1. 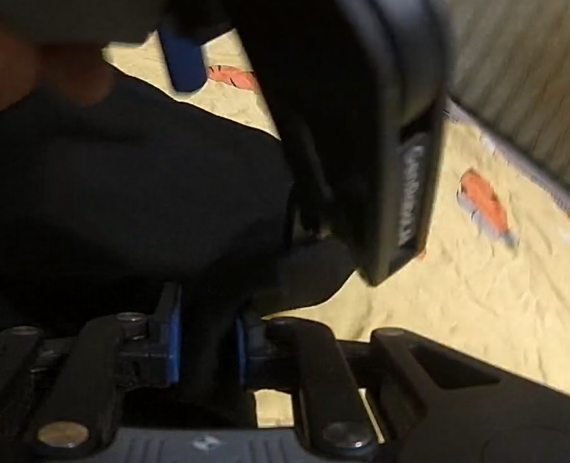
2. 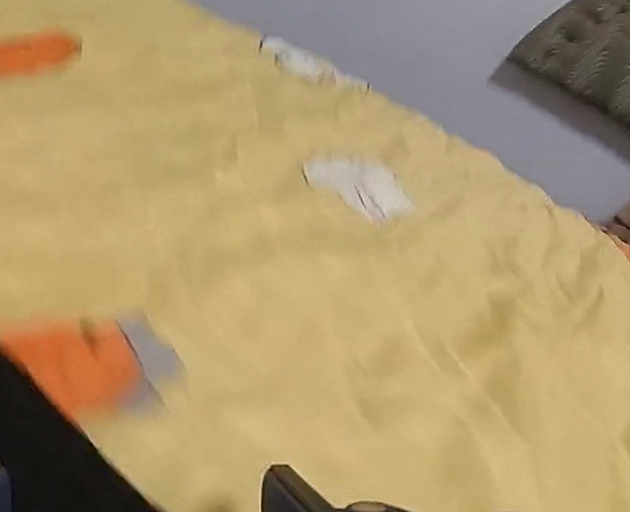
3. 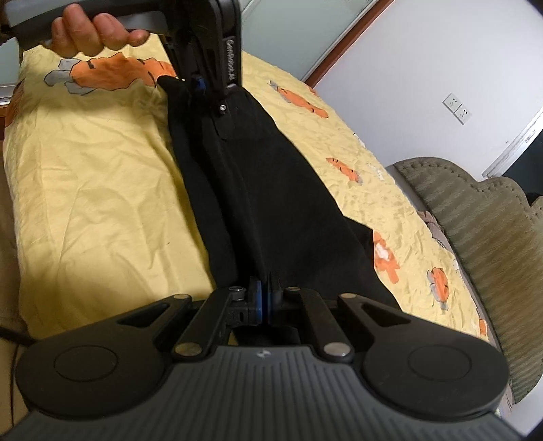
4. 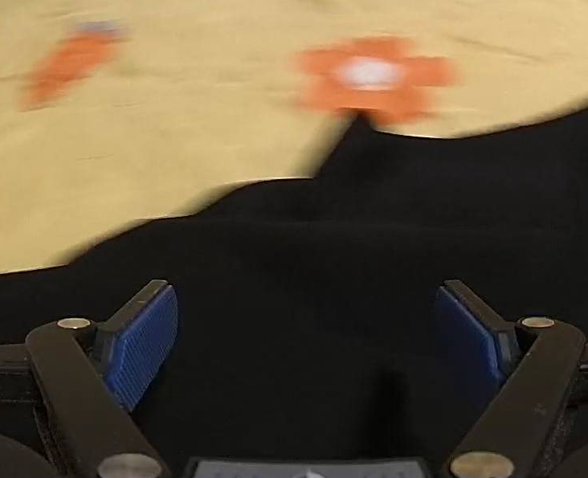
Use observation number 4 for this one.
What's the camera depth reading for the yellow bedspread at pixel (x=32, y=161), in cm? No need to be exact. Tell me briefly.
I'd estimate 31 cm.
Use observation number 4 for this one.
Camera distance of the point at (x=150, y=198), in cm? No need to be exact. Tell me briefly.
It's roughly 28 cm from the lens.
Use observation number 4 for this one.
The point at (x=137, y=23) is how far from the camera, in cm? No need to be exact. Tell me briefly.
Its depth is about 41 cm.
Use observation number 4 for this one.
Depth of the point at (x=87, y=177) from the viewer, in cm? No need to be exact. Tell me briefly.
Close to 30 cm.
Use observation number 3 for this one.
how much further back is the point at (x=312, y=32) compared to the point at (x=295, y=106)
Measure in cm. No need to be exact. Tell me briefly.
About 51 cm further away.
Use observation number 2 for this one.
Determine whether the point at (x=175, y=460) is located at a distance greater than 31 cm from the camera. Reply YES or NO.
NO
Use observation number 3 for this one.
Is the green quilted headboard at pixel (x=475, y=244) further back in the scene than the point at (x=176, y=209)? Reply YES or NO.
YES
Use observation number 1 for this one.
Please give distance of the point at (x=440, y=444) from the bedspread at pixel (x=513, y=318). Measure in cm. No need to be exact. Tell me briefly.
Looks like 40 cm.
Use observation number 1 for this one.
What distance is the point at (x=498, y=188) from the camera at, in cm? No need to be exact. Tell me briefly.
About 69 cm.
